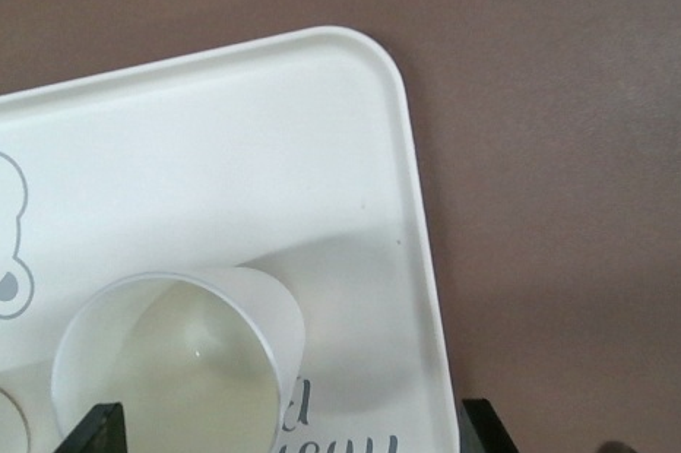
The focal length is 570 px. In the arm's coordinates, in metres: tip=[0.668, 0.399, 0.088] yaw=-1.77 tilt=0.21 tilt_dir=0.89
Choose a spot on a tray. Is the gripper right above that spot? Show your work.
Tray: at (259, 154)
Where the gripper would land: (339, 336)
Error right in the picture ≈ -0.034 m
Error up in the picture ≈ 0.080 m
Picture right, in the arm's axes = (cos(yaw), sin(yaw)) = (cos(-1.77), sin(-1.77)) = (-0.198, -0.980)
Picture up, in the arm's axes = (-sin(yaw), cos(yaw)) = (0.980, -0.198)
Move = error right · picture right + error up · picture up = -0.034 · (-0.198, -0.980) + 0.080 · (0.980, -0.198) = (0.085, 0.017) m
New position = tip + move = (0.668, 0.399) + (0.085, 0.017) = (0.753, 0.416) m
Distance to move = √(0.085² + 0.017²) = 0.087 m
Lined up (within 0.02 m)? 0.087 ≥ 0.02, so no
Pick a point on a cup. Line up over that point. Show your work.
Cup: at (198, 351)
Where the gripper would land: (339, 336)
Error right in the picture ≈ -0.064 m
Error up in the picture ≈ -0.008 m
Picture right, in the arm's axes = (cos(yaw), sin(yaw)) = (cos(-1.77), sin(-1.77)) = (-0.198, -0.980)
Picture up, in the arm's axes = (-sin(yaw), cos(yaw)) = (0.980, -0.198)
Move = error right · picture right + error up · picture up = -0.064 · (-0.198, -0.980) + (-0.008) · (0.980, -0.198) = (0.005, 0.064) m
New position = tip + move = (0.668, 0.399) + (0.005, 0.064) = (0.673, 0.463) m
Distance to move = √(0.005² + 0.064²) = 0.064 m
Lined up before moving (within 0.02 m)? 0.064 ≥ 0.02, so no
